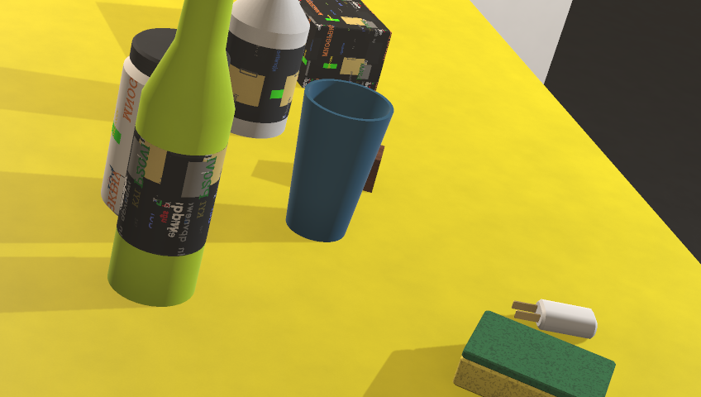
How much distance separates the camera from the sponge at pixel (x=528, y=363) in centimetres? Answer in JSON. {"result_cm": 85.9}
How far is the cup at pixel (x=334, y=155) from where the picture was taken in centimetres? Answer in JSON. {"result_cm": 94.9}
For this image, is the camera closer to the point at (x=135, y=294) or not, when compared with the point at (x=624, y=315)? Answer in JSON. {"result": true}
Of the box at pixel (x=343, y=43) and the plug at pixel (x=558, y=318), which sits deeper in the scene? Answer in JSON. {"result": "box"}
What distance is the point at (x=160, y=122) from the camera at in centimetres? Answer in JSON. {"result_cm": 80.2}
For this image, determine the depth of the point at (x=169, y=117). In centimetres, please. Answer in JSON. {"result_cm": 79.8}
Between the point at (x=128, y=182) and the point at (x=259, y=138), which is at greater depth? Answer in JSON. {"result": "point at (x=259, y=138)"}
